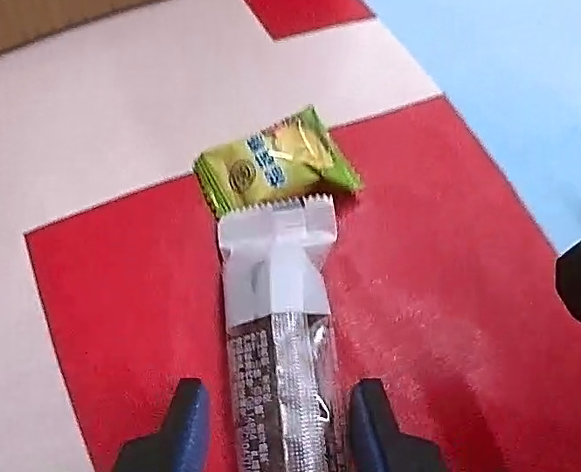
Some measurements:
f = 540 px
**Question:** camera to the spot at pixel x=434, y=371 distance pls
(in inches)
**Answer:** Approx. 5.4 in.

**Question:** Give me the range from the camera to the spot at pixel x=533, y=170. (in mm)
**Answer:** Approx. 177 mm.

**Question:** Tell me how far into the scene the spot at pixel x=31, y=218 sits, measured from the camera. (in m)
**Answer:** Approx. 0.150 m.

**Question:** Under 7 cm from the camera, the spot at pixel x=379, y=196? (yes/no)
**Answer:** No.

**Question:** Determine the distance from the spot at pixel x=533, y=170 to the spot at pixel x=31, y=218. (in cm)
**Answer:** Approx. 16.8 cm.

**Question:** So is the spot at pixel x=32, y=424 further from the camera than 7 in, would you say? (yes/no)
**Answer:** No.

